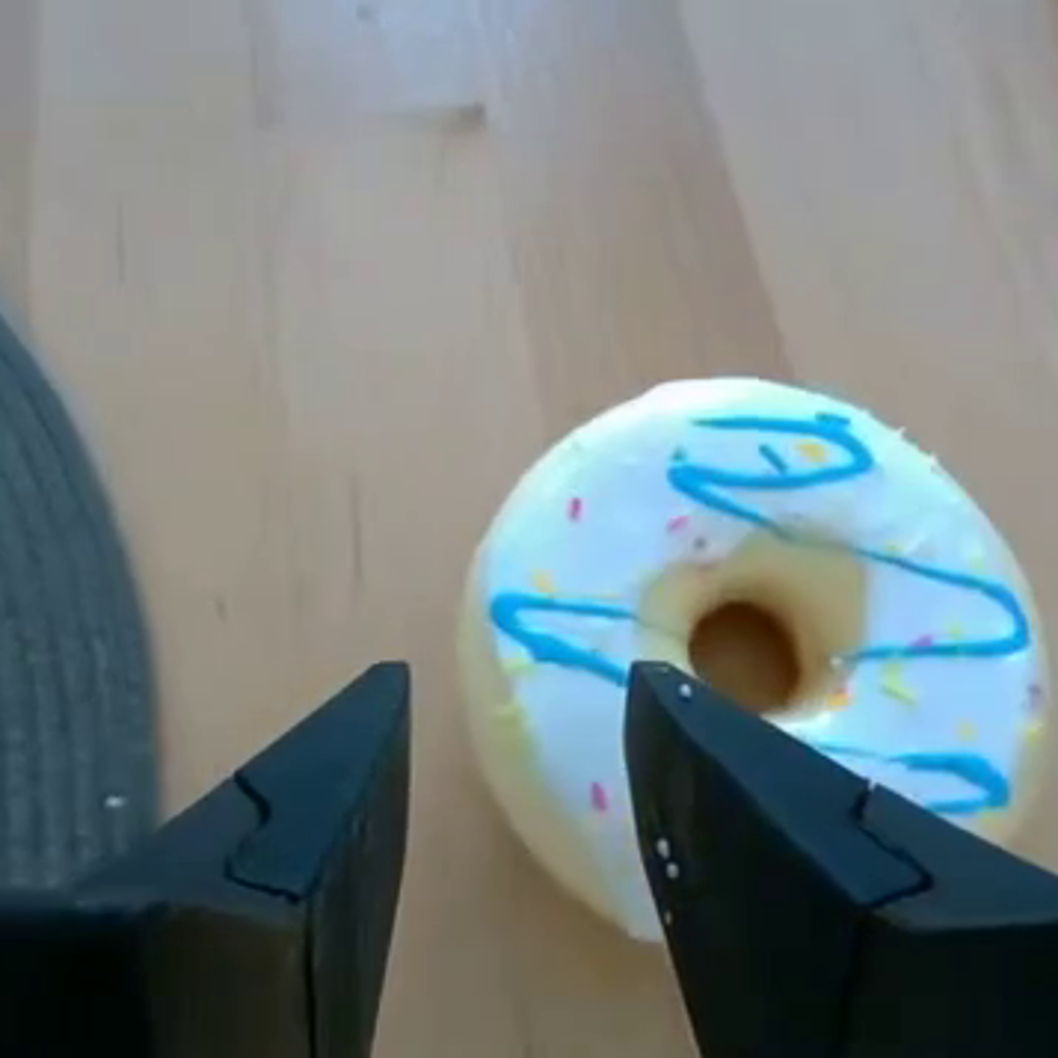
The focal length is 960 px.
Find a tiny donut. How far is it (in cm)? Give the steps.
Location: (733, 499)
Edge pixels: (469, 718), (1012, 560)
Apparent span = sqrt((1012 - 469)^2 + (718 - 560)^2) = 566 px
Actual span ≈ 7.7 cm
Distance from the camera = focal length * actual span / apparent span = 960 * 7.7 / 566 = 13.1 cm
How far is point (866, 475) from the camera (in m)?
0.13
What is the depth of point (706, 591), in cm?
13.2
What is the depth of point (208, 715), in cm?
15.2
